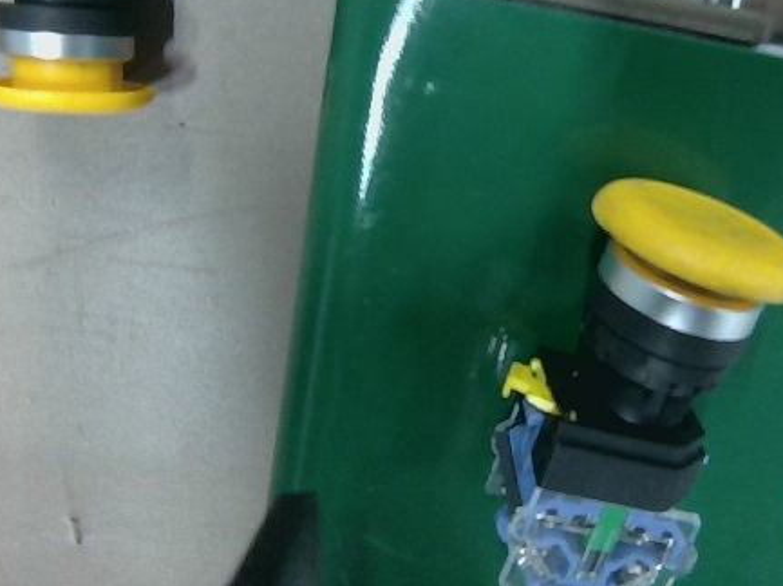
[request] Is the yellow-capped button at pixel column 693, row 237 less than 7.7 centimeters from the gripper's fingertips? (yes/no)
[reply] yes
